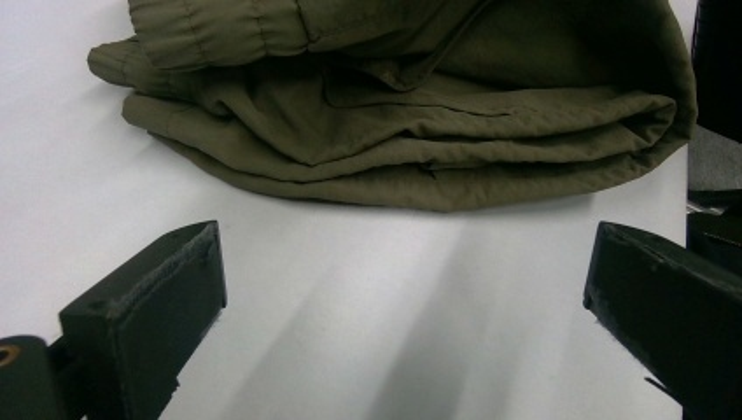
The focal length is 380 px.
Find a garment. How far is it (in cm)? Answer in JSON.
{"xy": [412, 112], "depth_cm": 17.0}
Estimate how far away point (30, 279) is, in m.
0.12
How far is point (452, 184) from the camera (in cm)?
17.0
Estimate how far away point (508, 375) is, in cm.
13.3
